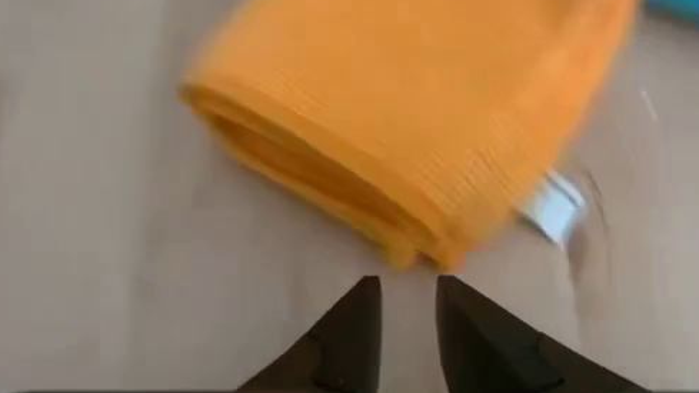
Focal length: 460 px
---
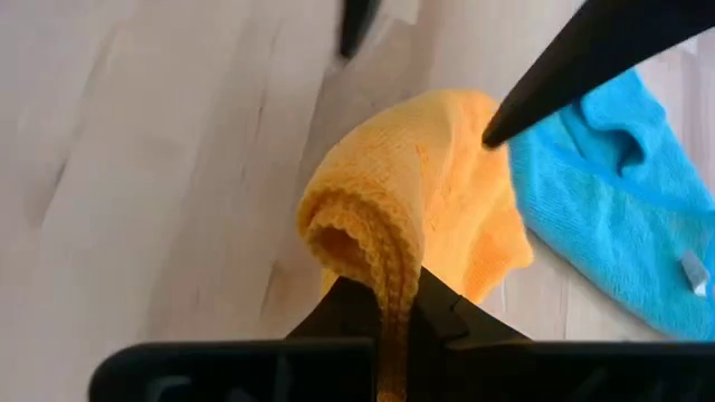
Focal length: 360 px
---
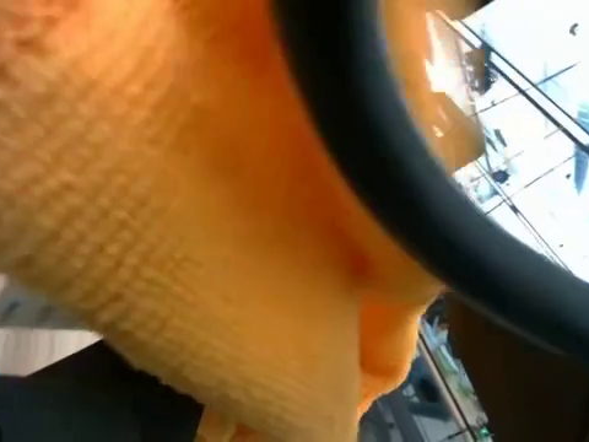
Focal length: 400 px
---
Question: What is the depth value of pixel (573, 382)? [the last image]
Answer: Approx. 6.3 cm.

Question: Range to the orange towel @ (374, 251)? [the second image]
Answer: Approx. 8.2 cm.

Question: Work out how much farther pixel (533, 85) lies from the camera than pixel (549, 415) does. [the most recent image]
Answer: Approx. 292.5 cm.

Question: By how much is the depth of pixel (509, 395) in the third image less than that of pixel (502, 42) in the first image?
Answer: 7.0 cm.

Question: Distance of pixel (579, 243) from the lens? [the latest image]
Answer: Approx. 279.0 cm.

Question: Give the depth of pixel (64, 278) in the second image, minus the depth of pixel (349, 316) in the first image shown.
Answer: 5.5 cm.

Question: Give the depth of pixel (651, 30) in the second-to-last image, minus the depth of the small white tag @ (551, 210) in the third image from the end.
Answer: -6.8 cm.

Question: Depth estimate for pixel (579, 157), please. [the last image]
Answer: Approx. 280.5 cm.

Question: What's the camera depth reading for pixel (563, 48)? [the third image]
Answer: Approx. 290.0 cm.

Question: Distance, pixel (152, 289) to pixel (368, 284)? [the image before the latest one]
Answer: Approx. 10.9 cm.

